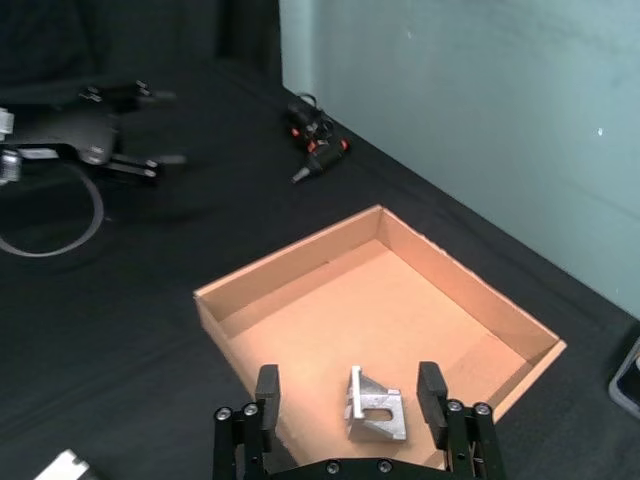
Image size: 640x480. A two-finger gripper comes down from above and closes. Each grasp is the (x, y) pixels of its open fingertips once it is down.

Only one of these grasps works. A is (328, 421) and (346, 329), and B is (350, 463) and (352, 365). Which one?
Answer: B

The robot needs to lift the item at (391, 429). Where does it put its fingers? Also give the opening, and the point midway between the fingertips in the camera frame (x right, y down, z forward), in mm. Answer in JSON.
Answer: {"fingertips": [[340, 458], [385, 368]], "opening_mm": 74, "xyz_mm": [32, 117, 273]}

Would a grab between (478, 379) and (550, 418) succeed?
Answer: Yes

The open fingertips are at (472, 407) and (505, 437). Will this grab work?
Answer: Yes

